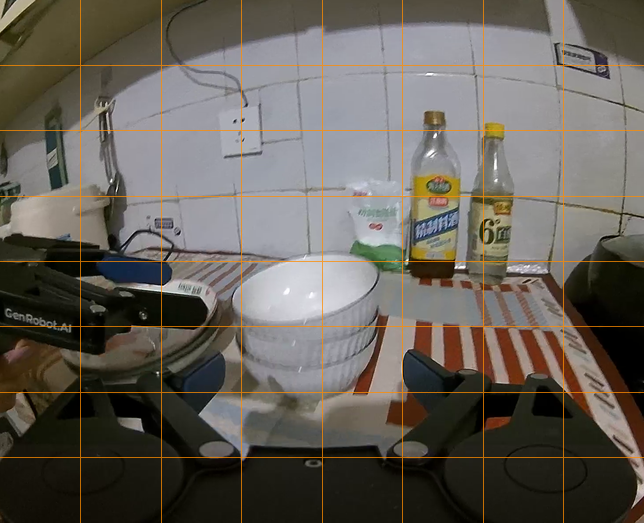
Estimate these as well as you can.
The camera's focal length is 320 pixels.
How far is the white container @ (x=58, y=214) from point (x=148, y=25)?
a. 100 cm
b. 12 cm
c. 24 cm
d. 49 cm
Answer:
d
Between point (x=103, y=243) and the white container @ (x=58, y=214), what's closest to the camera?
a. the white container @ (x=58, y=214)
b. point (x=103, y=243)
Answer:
a
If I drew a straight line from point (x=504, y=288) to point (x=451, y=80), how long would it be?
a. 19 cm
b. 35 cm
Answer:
b
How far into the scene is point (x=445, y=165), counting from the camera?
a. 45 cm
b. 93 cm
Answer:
a
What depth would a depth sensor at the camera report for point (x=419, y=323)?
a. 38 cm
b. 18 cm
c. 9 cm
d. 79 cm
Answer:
a
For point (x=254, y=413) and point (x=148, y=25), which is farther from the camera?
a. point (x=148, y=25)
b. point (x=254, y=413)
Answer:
a
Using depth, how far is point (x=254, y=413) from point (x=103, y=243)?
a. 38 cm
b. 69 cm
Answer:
b
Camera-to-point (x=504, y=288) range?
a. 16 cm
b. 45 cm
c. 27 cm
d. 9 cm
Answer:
b
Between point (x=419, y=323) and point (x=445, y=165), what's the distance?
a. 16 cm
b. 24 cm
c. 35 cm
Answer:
b
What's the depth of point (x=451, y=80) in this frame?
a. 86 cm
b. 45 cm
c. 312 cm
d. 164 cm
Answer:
b
